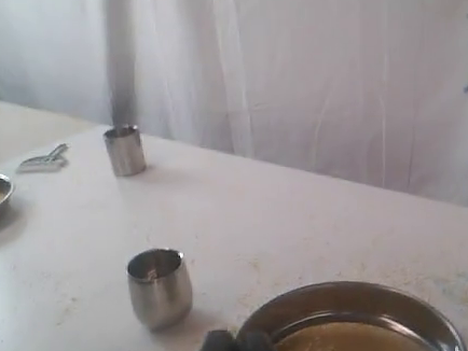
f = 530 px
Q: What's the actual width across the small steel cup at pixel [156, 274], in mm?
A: 66 millimetres
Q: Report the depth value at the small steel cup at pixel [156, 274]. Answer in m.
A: 0.62 metres
